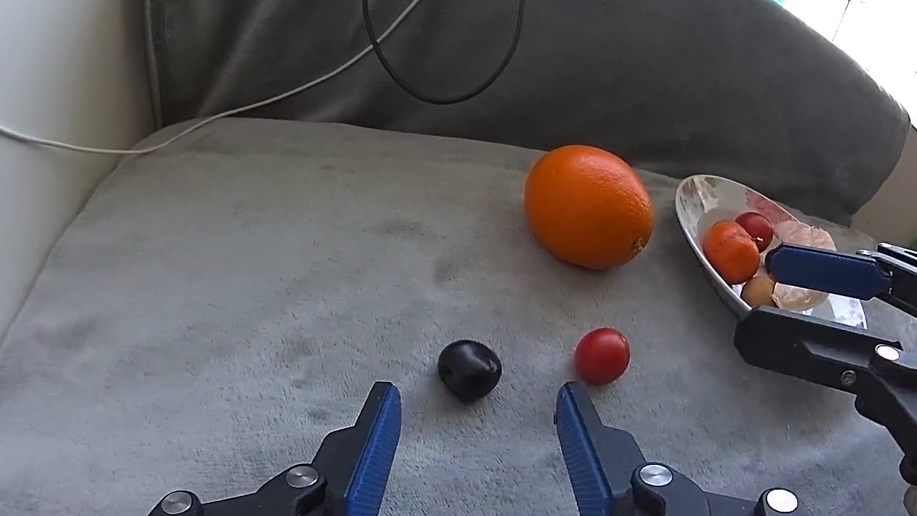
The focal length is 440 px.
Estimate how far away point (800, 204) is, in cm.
41.4
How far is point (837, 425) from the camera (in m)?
0.188
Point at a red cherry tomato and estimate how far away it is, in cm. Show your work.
Location: (603, 351)
Edge pixels: (601, 328), (601, 385)
Size in pixels = 385 - 328 = 57 px
True size: about 2.4 cm
Distance = focal length * true size / size in pixels = 440 * 2.4 / 57 = 18.5 cm
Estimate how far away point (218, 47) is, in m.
0.236
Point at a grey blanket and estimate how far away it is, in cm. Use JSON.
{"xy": [217, 316], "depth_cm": 16.3}
